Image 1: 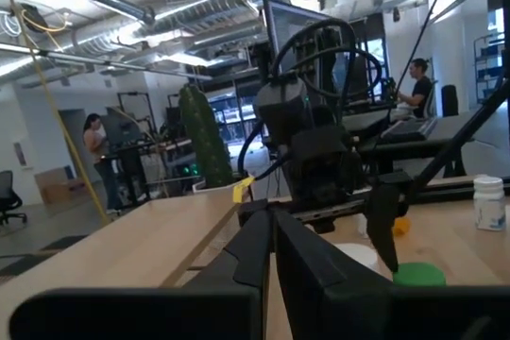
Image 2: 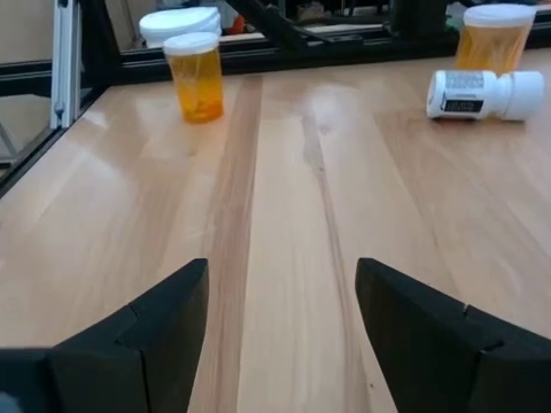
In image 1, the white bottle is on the right.
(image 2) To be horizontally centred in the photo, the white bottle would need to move left.
